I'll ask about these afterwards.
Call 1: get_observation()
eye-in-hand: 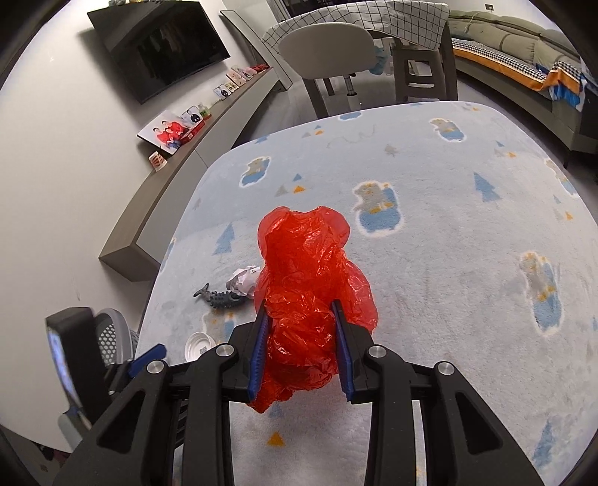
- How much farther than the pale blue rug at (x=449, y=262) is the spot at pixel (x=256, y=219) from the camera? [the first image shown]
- 12.6 cm farther.
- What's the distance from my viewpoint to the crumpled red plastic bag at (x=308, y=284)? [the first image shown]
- That's 11.0 cm.
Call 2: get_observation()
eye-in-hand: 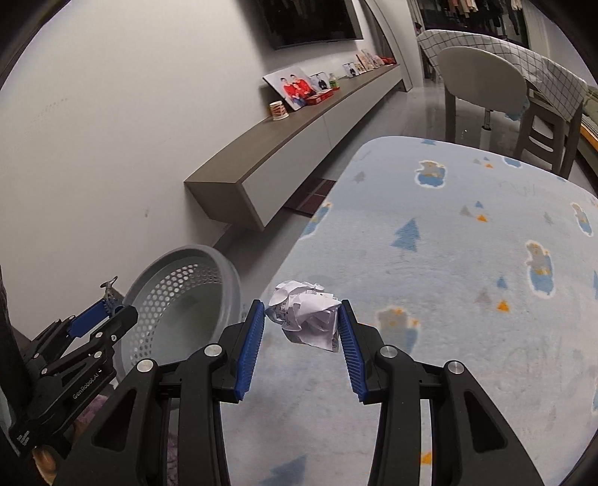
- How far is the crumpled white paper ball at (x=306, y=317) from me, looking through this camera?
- 11.8 cm from the camera.
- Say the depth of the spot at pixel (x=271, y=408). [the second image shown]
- Roughly 18.6 cm.
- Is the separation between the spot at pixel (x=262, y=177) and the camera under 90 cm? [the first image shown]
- Yes
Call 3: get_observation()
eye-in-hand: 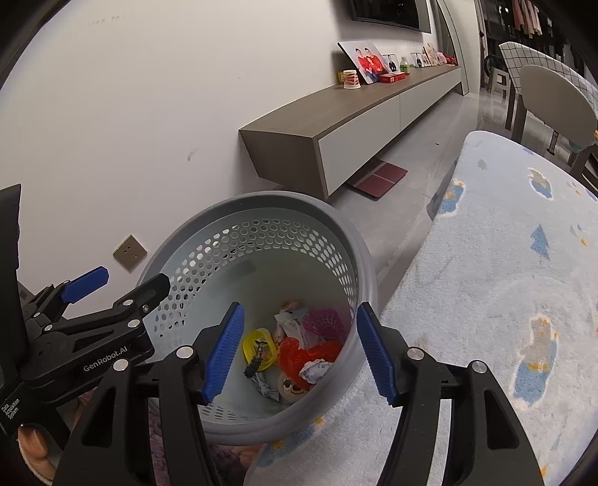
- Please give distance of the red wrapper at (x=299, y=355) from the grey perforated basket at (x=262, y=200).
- Approximately 20.8 cm.
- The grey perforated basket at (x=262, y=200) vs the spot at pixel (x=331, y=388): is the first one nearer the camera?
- No
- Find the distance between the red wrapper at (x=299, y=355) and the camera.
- I'd estimate 29.2 cm.
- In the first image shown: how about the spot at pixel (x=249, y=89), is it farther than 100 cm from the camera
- Yes
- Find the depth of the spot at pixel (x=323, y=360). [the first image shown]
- Looks like 9.6 cm.
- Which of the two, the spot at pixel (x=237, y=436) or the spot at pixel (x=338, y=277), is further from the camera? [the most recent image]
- My answer is the spot at pixel (x=338, y=277).
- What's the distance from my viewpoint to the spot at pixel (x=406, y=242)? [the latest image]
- Close to 72.4 cm.
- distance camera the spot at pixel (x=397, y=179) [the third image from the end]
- The depth is 26.3 cm.
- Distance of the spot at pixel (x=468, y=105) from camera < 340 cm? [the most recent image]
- Yes
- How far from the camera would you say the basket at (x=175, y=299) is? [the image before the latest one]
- The camera is 41.1 cm from the basket at (x=175, y=299).
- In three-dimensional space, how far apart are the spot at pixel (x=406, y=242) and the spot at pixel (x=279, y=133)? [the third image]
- They're about 53.1 cm apart.
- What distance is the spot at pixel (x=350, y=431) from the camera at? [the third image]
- Close to 12.0 cm.
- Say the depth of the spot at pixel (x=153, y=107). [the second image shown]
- Around 55.2 cm.
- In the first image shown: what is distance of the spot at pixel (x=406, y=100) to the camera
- Roughly 104.5 cm.
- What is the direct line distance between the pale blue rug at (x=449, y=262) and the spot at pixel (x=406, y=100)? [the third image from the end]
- Around 137.6 cm.
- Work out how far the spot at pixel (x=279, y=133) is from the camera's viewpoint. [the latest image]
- Roughly 55.6 cm from the viewpoint.
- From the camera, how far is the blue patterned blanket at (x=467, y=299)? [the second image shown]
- Somewhere near 19.4 cm.
